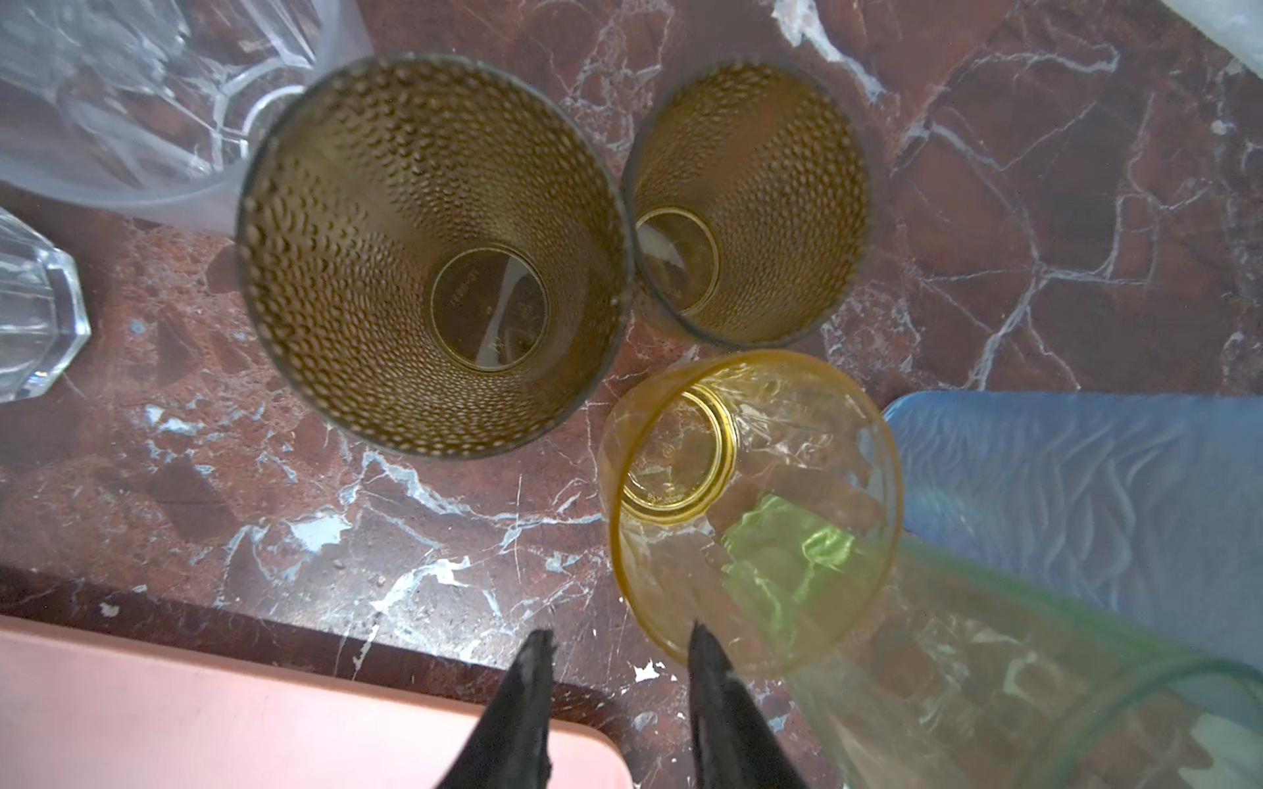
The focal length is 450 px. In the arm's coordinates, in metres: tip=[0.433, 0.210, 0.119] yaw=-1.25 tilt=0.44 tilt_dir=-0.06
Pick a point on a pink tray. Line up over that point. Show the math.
Pink tray: at (120, 713)
Spot straight below the gripper: (567, 503)
Offset right in the image ~ -0.172 m
Offset up in the image ~ -0.066 m
Image right, in the arm's axes = (cos(yaw), sin(yaw)) = (cos(-1.25), sin(-1.25)) = (0.315, -0.949)
Image up, in the arm's axes = (-sin(yaw), cos(yaw)) = (0.949, 0.315)
Move = offset right * image right + offset up * image up = -0.172 * (0.315, -0.949) + (-0.066) * (0.949, 0.315) = (-0.117, 0.142) m
Target = tip + move = (0.433, 0.210) + (-0.117, 0.142) = (0.316, 0.352) m
Length of the move = sqrt((-0.117)**2 + 0.142**2) = 0.184 m
Lined up before moving (within 0.02 m)? 0.184 >= 0.02, so no
